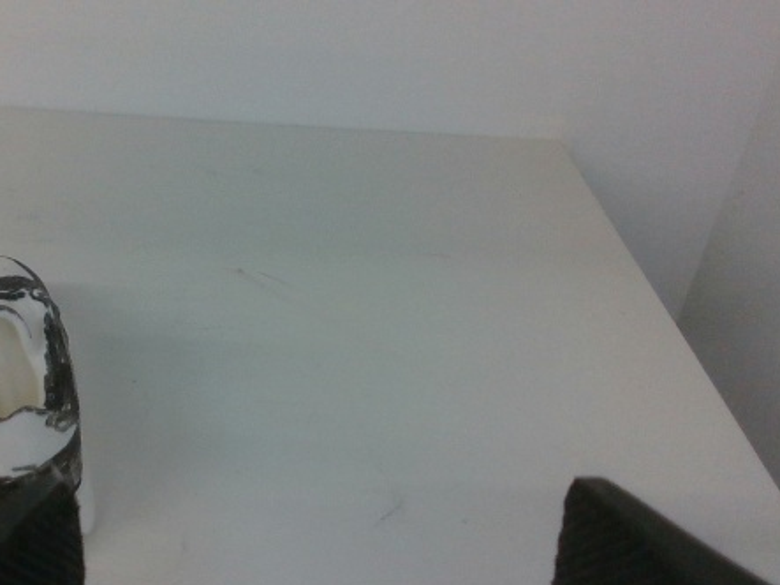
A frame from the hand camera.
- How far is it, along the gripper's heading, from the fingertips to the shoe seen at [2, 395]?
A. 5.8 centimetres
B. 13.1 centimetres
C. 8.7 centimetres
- B. 13.1 centimetres
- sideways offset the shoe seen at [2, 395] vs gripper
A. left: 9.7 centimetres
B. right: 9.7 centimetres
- A. left: 9.7 centimetres
